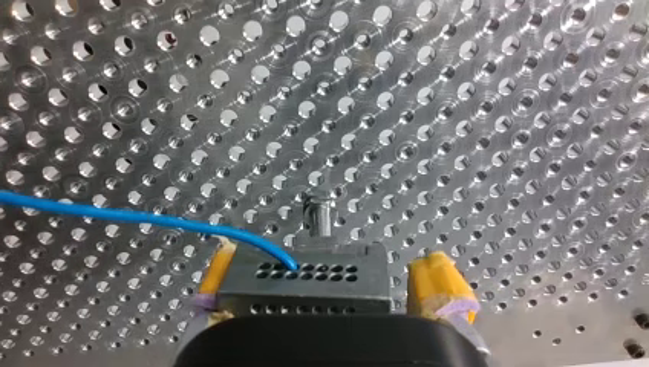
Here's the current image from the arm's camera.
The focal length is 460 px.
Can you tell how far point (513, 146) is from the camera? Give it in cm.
24.2 cm
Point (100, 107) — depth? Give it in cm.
22.5 cm
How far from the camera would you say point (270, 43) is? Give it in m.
0.212 m
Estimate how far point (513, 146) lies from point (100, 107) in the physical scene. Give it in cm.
20.9 cm
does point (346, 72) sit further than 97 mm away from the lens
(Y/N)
Y
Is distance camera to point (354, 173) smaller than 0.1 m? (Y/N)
N
